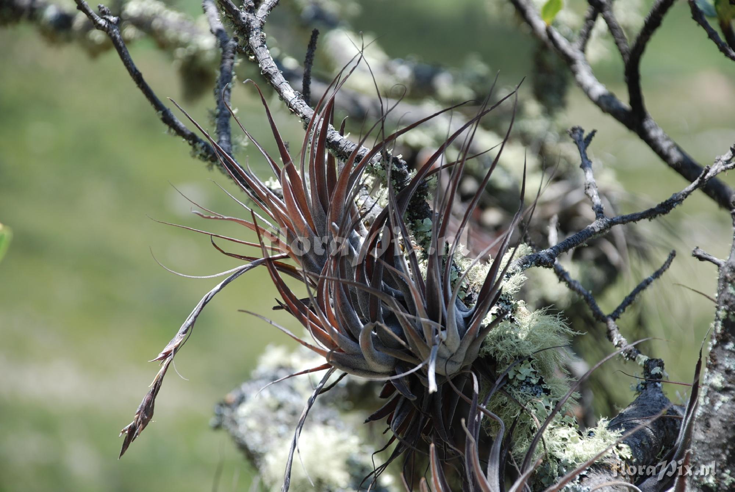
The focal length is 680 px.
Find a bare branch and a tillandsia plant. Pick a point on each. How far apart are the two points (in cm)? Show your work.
Bare branch: at (588, 169), depth: about 43.7 cm
Tillandsia plant: at (370, 275), depth: about 35.9 cm
Gap across the image: about 15.4 cm
Depth gap = 43.7 - 35.9 = 7.8 cm
Distance = sqrt(gap across the image^2 + depth gap^2) = sqrt(15.4^2 + 7.8^2) = 17.3 cm
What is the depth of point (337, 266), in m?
0.332
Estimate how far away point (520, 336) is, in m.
0.370
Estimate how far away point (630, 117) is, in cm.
54.0
